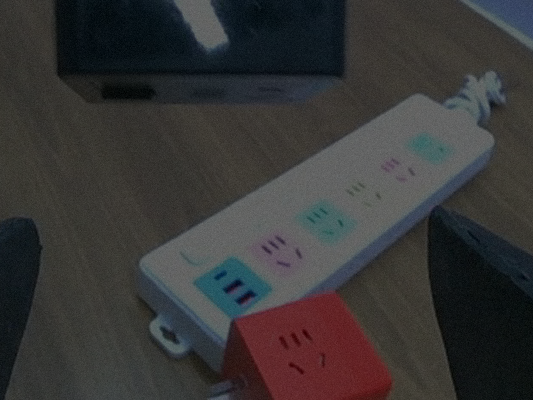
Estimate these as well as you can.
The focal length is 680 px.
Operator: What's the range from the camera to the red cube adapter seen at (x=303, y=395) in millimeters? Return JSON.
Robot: {"result_mm": 306}
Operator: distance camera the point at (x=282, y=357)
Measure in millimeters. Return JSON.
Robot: {"result_mm": 318}
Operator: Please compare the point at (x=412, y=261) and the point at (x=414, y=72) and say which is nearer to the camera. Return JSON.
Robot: {"result": "point at (x=412, y=261)"}
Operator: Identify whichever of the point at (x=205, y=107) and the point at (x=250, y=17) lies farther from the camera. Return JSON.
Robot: {"result": "point at (x=205, y=107)"}
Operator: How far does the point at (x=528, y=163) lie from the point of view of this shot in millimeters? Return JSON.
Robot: {"result_mm": 569}
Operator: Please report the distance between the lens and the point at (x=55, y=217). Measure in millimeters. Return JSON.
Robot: {"result_mm": 439}
